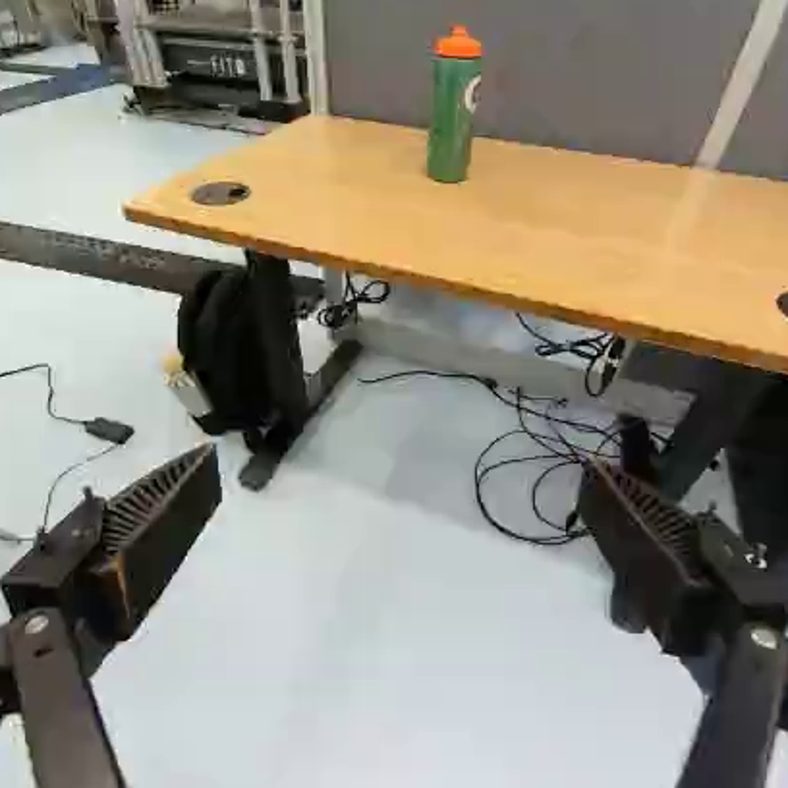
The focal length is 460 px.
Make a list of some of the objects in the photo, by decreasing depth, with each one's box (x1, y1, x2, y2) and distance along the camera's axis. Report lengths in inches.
black power adapter: [83, 417, 135, 444], 47.9 in
black backpack: [178, 268, 272, 435], 41.7 in
green water bottle: [427, 25, 483, 183], 27.1 in

